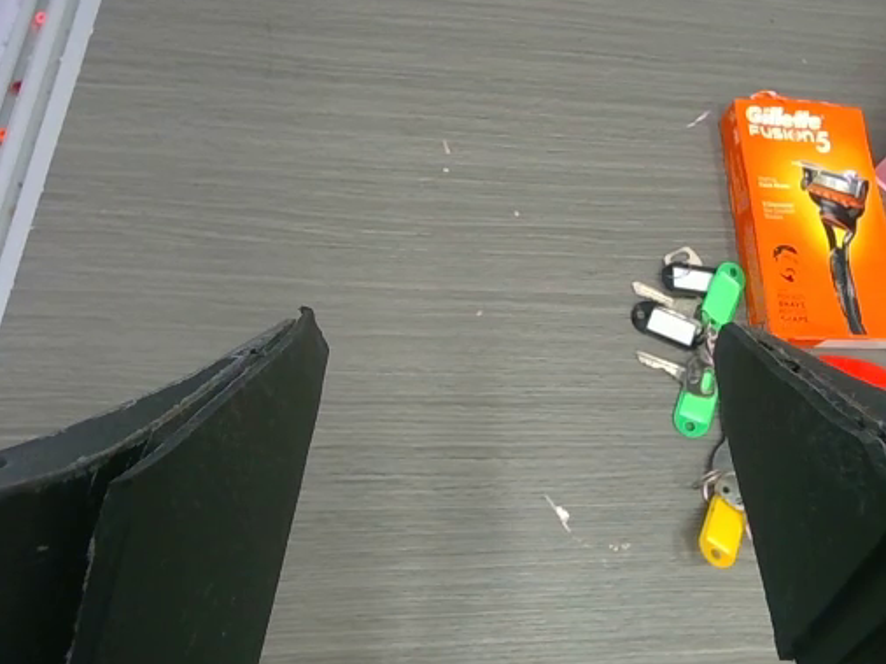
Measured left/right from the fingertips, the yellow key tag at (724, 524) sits 105 millimeters to the right.
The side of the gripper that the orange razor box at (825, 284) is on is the right.
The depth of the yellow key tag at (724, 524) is 380 millimeters.
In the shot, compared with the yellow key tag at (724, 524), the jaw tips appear higher.
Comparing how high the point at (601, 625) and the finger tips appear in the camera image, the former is lower.
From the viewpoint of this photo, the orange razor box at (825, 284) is 437 millimeters away.
